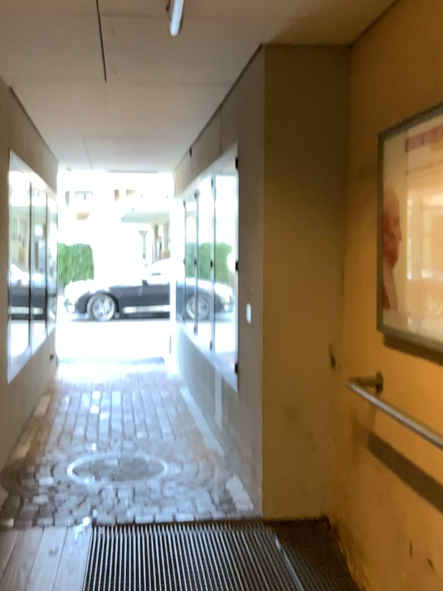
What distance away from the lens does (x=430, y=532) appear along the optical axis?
2588 millimetres

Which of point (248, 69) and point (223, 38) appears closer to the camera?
point (223, 38)

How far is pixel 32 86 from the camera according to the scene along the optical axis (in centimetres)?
440

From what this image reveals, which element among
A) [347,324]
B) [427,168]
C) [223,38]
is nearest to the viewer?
[427,168]

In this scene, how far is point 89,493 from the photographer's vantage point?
4123 millimetres

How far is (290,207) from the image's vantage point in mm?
3733

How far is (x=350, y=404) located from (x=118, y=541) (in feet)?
4.44

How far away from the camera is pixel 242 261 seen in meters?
4.28

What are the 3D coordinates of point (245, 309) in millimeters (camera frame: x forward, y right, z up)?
(4254, 149, -82)

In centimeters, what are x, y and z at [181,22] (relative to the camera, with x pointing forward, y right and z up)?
(319, -19, 131)

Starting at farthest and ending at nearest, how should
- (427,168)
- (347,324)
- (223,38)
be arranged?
(347,324)
(223,38)
(427,168)

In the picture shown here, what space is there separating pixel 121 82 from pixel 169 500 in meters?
2.58

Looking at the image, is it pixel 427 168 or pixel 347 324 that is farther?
pixel 347 324

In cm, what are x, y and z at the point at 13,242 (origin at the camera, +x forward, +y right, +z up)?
(477, -147, 38)

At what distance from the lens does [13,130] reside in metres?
4.73

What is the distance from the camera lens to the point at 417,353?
273 centimetres

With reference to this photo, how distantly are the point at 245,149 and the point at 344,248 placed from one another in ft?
3.01

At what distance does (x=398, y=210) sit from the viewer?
291 cm

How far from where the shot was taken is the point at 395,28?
306cm

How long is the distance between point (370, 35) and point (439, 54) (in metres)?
0.91

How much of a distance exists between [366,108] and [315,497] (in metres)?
2.10

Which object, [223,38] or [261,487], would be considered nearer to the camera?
[223,38]

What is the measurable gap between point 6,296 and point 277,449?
208 centimetres
